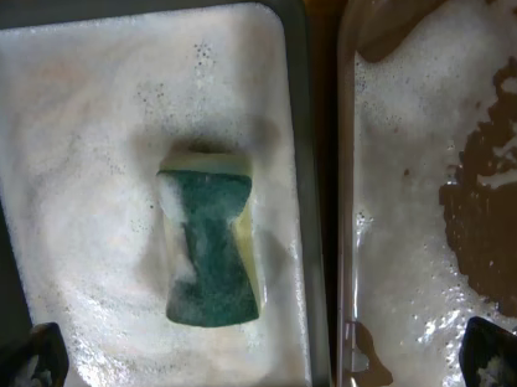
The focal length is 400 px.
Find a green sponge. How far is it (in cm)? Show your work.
Pixel: (203, 179)
Edge pixels: (203, 154), (213, 326)
Span in pixels = √((213 - 203)² + (326 - 154)²) = 172 px
Physical span ≈ 9.5 cm
Depth = focal length × physical span / span in pixels = 400 × 9.5 / 172 = 22.1 cm
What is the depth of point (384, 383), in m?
0.270
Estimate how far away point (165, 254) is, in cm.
24.5
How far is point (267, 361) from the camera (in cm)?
26.4
